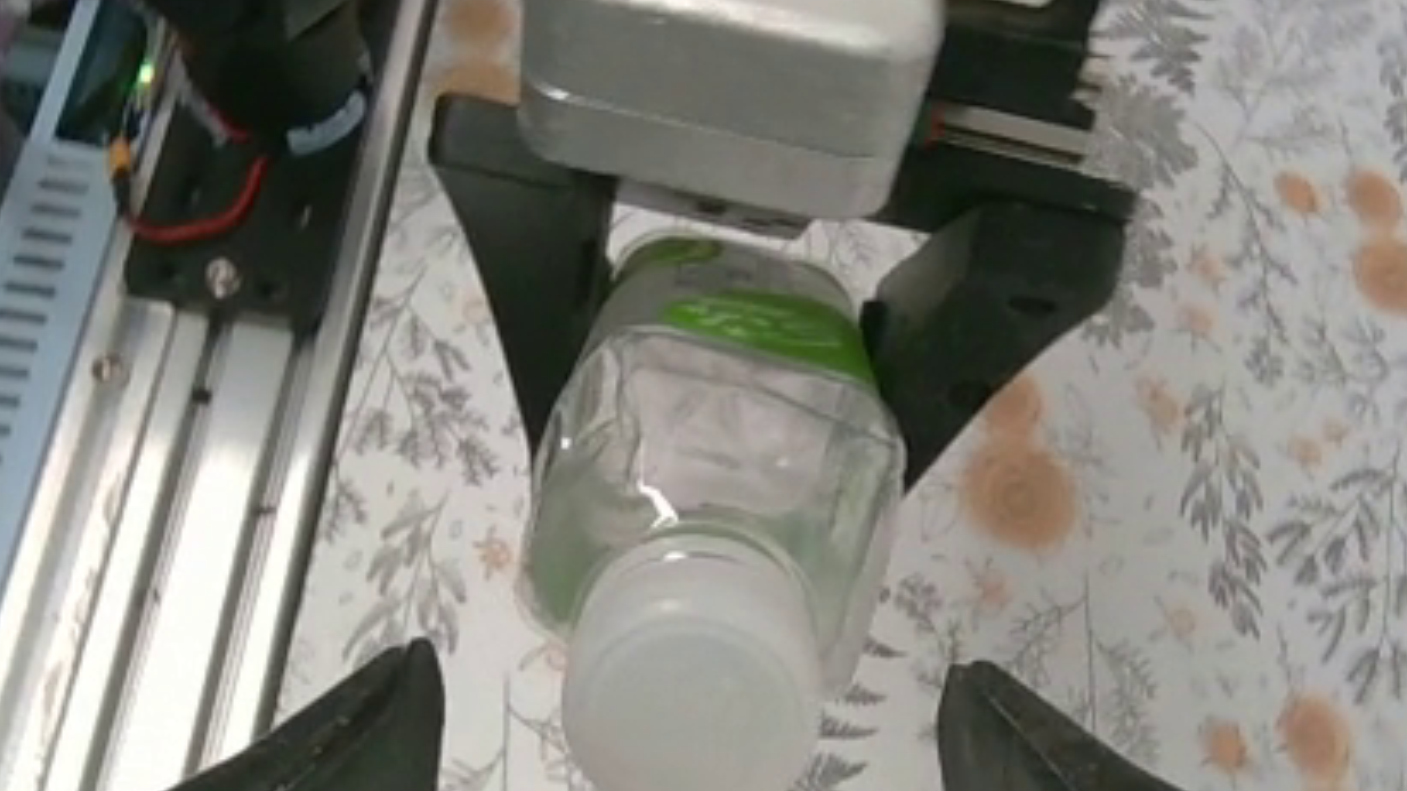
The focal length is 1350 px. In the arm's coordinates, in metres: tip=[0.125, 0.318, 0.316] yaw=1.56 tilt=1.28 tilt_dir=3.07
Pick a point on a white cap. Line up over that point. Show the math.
White cap: pixel (696, 683)
Going straight down, the gripper lands at: (662, 727)
Gap right in the image ≈ 0.004 m
Gap up in the image ≈ 0.005 m
Image right, in the arm's axes = (cos(yaw), sin(yaw)) = (cos(1.56), sin(1.56)) = (0.011, 1.000)
Image up, in the arm's axes = (-sin(yaw), cos(yaw)) = (-1.000, 0.011)
Move = gap right · image right + gap up · image up = 0.004 · (0.011, 1.000) + 0.005 · (-1.000, 0.011) = (-0.005, 0.004) m
Target = tip + move = (0.125, 0.318) + (-0.005, 0.004) = (0.120, 0.322) m
Distance to move = √((-0.005)² + 0.004²) = 0.006 m
Already lined up (within 0.02 m)? 0.006 < 0.02, so yes
